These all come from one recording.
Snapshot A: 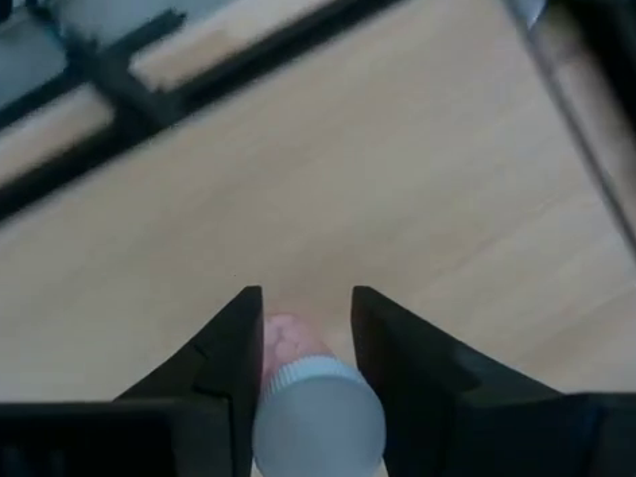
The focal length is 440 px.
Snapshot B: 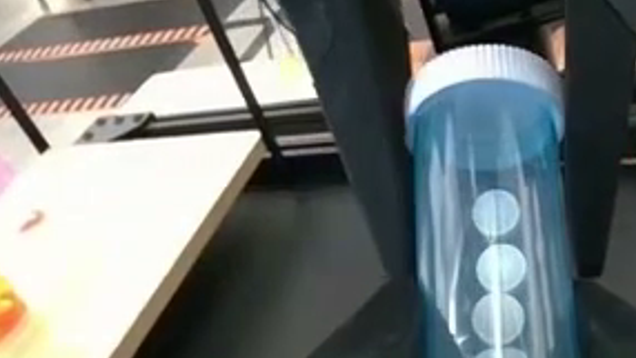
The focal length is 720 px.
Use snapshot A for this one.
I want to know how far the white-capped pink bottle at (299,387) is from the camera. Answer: 7.7cm
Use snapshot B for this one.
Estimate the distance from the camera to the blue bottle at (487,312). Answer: 8.8cm
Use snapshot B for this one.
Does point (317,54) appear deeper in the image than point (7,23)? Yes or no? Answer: No
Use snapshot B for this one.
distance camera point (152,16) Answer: 340.6cm
